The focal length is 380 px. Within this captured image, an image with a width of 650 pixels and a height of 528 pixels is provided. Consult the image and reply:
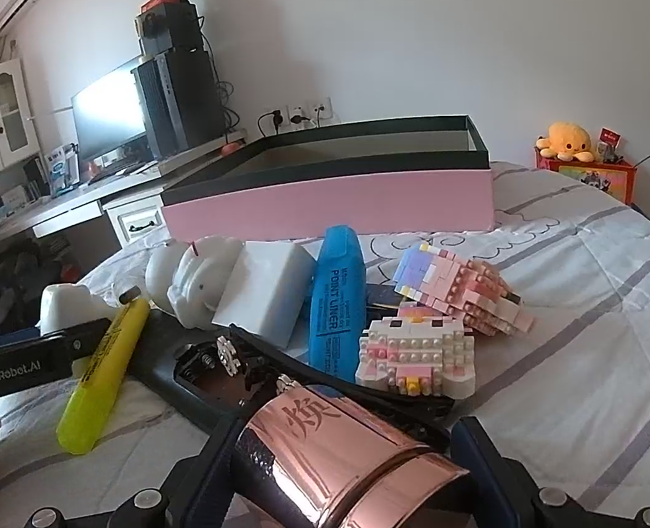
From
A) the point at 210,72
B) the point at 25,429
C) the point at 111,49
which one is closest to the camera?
the point at 25,429

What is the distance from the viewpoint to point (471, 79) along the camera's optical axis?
1.13 metres

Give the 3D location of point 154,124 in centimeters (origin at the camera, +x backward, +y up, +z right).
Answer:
(-116.8, 49.7, -58.2)

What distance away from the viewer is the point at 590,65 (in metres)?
0.95

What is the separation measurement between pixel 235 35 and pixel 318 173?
1353mm

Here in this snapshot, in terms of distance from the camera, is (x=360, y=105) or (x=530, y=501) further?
(x=360, y=105)

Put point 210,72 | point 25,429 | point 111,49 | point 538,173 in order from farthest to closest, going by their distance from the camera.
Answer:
point 111,49 > point 210,72 > point 538,173 > point 25,429

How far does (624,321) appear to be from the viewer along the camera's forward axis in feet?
0.46

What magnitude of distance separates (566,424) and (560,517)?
0.200 feet

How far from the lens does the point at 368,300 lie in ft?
0.58

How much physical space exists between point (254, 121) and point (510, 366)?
4.851 feet

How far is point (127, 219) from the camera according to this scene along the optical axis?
1132 mm

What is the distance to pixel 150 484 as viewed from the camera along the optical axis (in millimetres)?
115

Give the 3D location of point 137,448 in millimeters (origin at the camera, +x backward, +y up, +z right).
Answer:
(-133, -74, -80)

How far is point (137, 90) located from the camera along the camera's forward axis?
1.12m

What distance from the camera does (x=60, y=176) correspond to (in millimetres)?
1789

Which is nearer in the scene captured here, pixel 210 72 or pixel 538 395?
pixel 538 395

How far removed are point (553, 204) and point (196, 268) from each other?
0.901ft

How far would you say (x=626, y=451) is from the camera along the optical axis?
3.32 inches

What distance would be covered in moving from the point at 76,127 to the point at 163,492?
6.475 ft

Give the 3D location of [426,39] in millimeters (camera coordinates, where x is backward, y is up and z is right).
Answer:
(-1113, 780, 325)

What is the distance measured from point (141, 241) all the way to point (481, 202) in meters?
0.34
